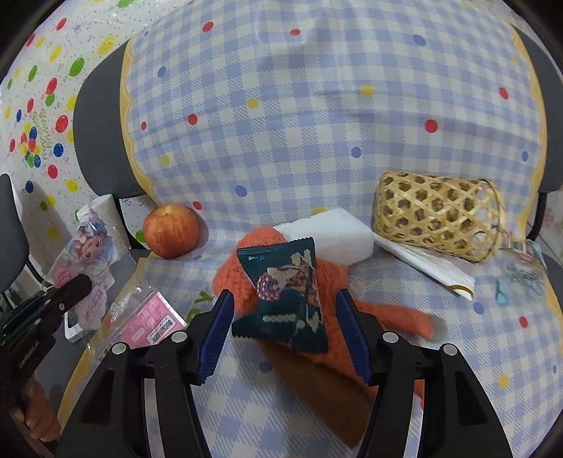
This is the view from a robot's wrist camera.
[INFO] distance the dark teal snack packet at pixel x=285, y=299 to the orange knitted cloth at pixel x=330, y=281 (centimeters): 5
[INFO] the orange knitted cloth at pixel x=330, y=281 depth value (centimeters): 16
[INFO] the checked cloth at pixel x=317, y=123 observed depth (centimeters): 19
[INFO] camera range to the woven bamboo basket at pixel x=436, y=220 (centimeters): 16
[INFO] closer one (pixel x=176, y=277, the dark teal snack packet at pixel x=285, y=299): dark teal snack packet at pixel x=285, y=299
[INFO] excess range of pixel x=136, y=224 relative to the white block at pixel x=330, y=230 (centimeters): 26
